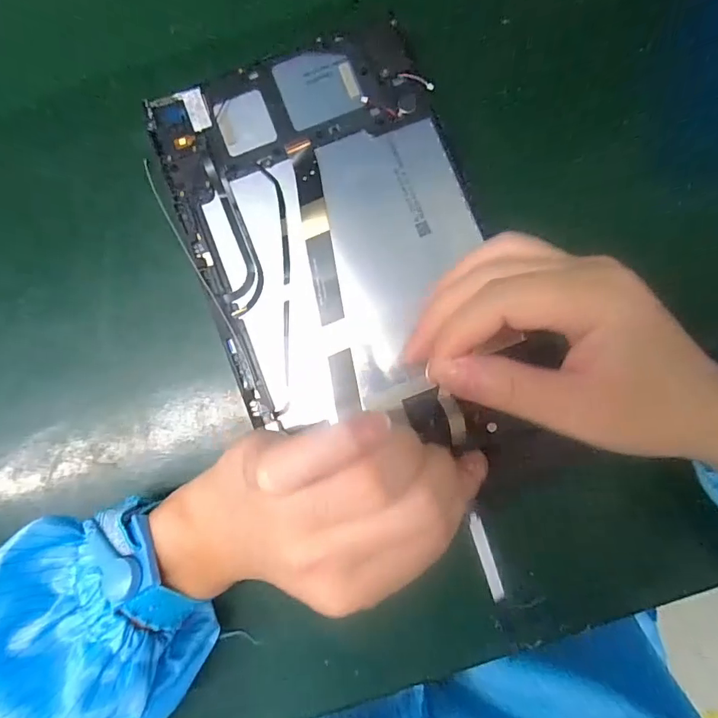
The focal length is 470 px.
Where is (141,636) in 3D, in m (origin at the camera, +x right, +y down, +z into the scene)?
(-0.093, 0.118, 0.203)

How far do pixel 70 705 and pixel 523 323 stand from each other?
8.89 inches

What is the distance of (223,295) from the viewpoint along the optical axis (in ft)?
0.81

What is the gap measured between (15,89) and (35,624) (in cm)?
65.1

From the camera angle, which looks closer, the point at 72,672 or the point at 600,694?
the point at 72,672

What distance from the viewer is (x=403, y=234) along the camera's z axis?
251 mm

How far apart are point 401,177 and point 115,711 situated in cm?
27.5

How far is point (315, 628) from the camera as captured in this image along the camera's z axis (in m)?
0.26

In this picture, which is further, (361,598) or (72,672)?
(72,672)

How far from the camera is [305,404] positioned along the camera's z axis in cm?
24.3

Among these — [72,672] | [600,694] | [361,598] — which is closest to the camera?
[361,598]

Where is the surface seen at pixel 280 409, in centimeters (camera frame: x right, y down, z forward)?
(-4.1, 2.6, 24.4)

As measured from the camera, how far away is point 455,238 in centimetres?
24.7

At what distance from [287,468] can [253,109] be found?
20.8 centimetres

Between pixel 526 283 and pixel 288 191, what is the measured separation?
13.8 cm

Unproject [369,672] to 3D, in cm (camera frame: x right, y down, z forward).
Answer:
(0.5, 16.8, 26.0)

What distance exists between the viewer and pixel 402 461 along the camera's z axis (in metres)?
0.16

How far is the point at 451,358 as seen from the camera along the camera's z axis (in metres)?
0.19

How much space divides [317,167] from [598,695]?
0.30 metres

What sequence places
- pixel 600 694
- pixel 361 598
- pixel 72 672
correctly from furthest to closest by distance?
pixel 600 694 > pixel 72 672 > pixel 361 598

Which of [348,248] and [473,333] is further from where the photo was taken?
[348,248]

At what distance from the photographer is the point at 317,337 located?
0.807ft

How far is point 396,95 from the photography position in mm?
252
